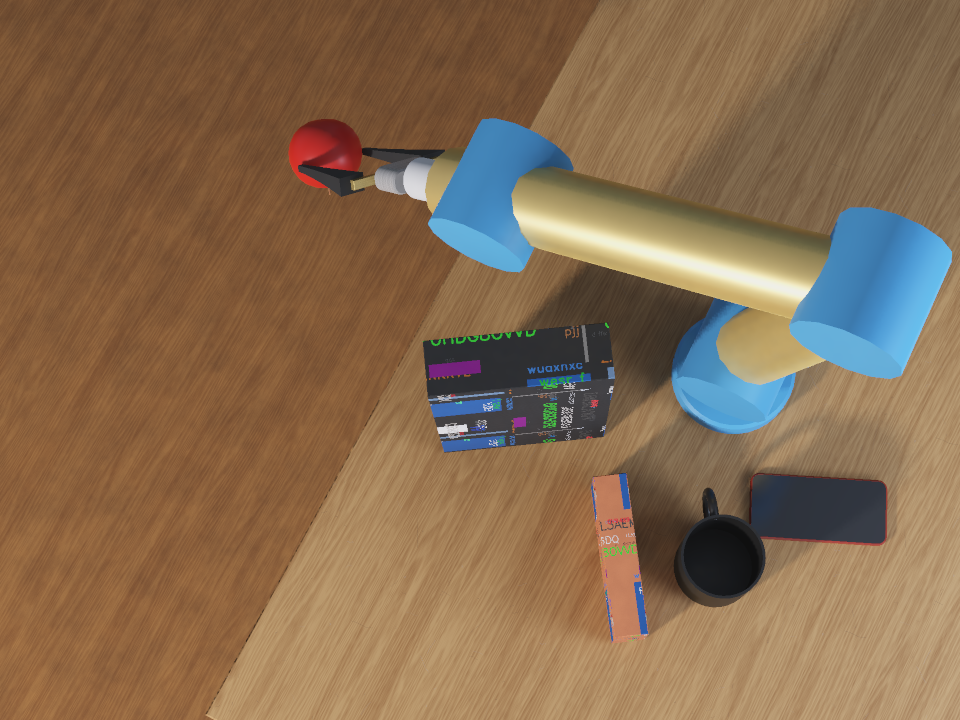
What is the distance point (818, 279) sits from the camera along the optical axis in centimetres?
146.7

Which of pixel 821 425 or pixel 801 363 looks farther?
pixel 821 425

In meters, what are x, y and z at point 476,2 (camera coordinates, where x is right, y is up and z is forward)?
(-0.006, 0.646, 3.033)

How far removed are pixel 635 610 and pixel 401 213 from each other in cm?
128.9

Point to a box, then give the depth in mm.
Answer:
(520, 386), 1647 mm

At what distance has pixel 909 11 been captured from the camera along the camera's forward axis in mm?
2052

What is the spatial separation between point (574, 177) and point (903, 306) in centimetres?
34.9

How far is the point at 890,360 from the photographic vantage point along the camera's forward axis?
144.5 cm

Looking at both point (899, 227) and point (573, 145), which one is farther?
point (573, 145)

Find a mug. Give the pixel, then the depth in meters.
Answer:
(719, 557), 1.898 meters

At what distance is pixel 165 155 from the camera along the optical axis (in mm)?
2984

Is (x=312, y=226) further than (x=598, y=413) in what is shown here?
Yes

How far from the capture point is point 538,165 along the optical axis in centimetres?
163.5

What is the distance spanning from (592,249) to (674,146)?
47.4 centimetres

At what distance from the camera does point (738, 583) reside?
189.1cm

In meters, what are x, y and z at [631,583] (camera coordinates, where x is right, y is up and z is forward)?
(0.164, -0.242, 1.815)

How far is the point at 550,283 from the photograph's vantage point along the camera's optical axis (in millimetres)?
1986

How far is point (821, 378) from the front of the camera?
194.7 cm

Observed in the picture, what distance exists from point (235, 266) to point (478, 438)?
3.818 ft
